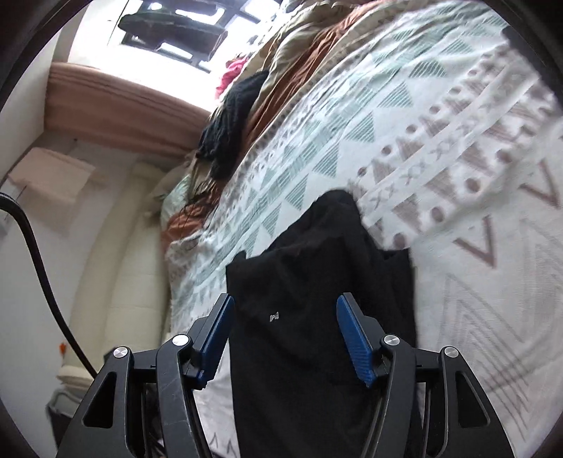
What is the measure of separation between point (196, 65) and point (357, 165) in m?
2.427

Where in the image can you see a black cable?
(38, 267)

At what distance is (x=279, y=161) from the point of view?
1.640 feet

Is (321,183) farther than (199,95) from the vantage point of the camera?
No

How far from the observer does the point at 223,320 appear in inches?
3.94

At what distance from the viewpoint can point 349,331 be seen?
9.5 centimetres

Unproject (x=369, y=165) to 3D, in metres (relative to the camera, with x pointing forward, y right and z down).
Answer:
(0.248, 0.109, -0.097)

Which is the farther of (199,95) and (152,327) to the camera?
(199,95)

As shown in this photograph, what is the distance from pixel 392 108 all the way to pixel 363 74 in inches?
6.38

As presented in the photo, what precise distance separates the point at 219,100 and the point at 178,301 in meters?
1.424

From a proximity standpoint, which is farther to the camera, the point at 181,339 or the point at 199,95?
the point at 199,95

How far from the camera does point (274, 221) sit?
41.1 cm

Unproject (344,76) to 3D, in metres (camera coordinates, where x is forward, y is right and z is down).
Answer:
(0.366, 0.136, -0.371)

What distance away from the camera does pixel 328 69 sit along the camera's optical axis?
432 millimetres

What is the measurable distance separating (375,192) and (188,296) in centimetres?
84.7

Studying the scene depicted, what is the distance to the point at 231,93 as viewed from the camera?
79.7 centimetres

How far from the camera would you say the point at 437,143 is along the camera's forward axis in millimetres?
166

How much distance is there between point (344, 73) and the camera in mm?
372
